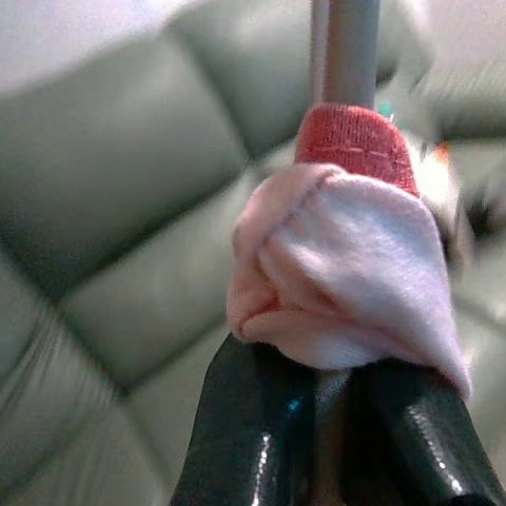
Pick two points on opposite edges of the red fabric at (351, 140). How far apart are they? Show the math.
Actual span ≈ 2.1 cm
Edge pixels: (300, 126), (409, 157)
Span in pixels = √((409 - 300)² + (157 - 126)²) = 113 px
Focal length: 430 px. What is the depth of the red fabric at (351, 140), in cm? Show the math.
Depth = focal length · actual span / span in pixels = 430 · 2.1 / 113 = 8.0 cm
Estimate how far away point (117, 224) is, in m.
0.847
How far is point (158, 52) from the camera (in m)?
0.872
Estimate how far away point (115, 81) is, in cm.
83.4
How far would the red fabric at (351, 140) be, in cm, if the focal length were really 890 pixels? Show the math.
Depth = focal length · actual span / span in pixels = 890 · 2.1 / 113 = 16.5 cm
